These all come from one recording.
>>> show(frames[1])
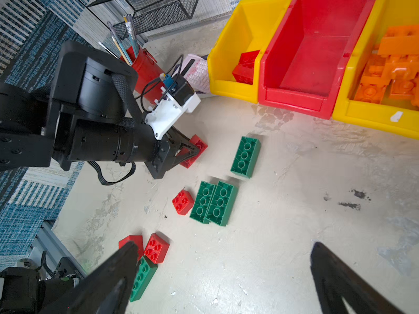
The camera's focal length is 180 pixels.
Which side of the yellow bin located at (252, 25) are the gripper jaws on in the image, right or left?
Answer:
Left.
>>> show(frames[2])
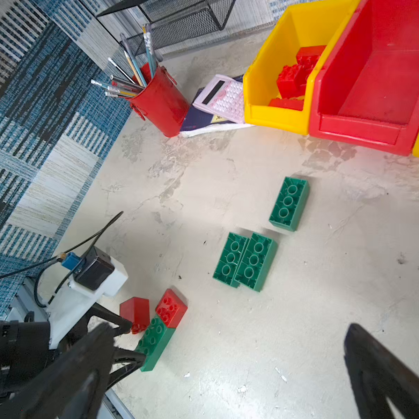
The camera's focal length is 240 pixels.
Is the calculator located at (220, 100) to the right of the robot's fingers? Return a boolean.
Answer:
False
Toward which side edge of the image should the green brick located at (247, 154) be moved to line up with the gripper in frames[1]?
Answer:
Left.
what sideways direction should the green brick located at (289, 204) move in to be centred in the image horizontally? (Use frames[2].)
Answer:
Left.
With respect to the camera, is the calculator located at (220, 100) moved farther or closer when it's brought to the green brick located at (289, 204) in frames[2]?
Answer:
Closer.
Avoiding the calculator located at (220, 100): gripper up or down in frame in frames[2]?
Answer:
Down.
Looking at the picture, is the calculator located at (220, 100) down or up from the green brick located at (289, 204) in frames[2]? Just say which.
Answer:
Up.
